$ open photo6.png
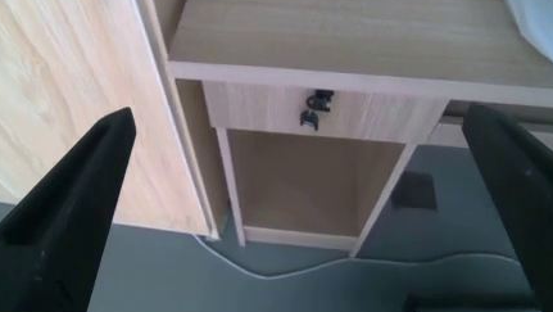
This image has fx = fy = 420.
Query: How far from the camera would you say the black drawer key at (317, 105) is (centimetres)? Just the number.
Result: 49.7
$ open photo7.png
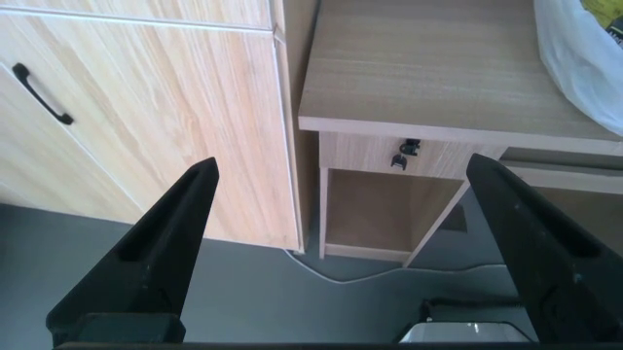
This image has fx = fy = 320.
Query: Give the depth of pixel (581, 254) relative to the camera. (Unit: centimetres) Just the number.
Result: 8.6
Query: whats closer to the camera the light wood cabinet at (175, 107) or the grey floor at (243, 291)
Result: light wood cabinet
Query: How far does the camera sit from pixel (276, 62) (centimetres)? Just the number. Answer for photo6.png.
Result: 45.9
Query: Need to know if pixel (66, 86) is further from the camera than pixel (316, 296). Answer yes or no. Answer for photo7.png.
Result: No
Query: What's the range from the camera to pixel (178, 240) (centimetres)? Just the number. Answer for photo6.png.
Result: 110.5
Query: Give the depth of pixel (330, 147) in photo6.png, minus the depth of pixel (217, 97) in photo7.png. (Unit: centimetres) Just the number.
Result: 60.2
